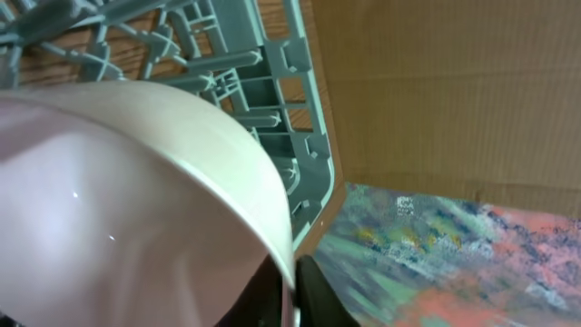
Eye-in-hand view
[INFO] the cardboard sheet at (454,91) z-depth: 16.3 in
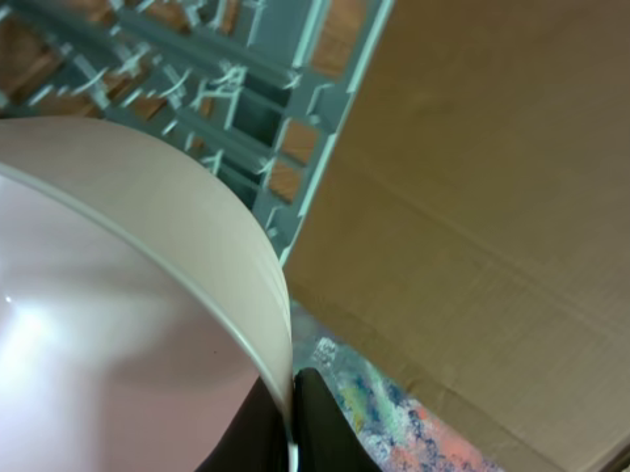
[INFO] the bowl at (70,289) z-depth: 5.6 in
